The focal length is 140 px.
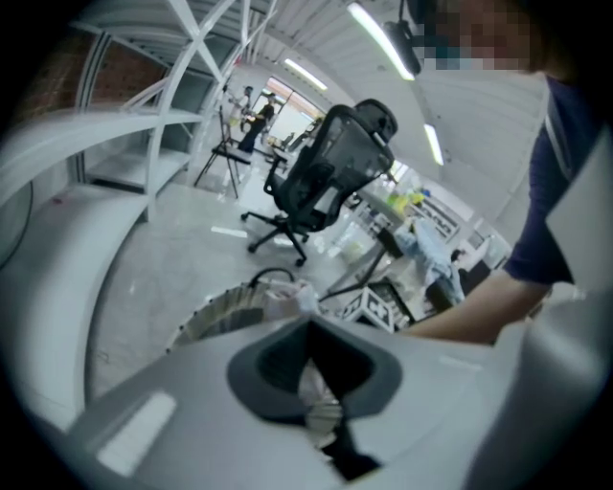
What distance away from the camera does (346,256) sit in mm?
1708

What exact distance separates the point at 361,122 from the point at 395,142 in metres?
4.48

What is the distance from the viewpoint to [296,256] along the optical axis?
118.8 cm

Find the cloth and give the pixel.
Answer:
(286, 300)

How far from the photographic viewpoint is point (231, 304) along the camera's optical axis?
31.9cm

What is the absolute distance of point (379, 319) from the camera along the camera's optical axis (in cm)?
18.1

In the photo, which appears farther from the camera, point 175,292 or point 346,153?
point 346,153

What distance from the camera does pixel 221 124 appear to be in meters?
0.87

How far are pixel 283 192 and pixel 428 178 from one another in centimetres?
525.3

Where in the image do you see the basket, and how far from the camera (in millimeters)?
[213, 317], 267 millimeters

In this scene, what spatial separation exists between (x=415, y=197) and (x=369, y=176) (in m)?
0.47

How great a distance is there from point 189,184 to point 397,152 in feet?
17.82

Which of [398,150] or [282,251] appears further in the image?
[398,150]

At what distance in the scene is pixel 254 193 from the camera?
165.5 cm

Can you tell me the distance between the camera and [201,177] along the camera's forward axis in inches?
50.40

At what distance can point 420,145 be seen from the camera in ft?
8.59

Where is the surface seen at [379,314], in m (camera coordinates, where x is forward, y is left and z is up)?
(0.192, -0.109, -0.105)

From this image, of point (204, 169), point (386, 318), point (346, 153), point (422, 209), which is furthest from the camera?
point (422, 209)

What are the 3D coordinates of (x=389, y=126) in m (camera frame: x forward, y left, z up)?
(0.533, -0.402, 0.583)

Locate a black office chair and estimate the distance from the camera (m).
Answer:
(326, 176), 0.782 m
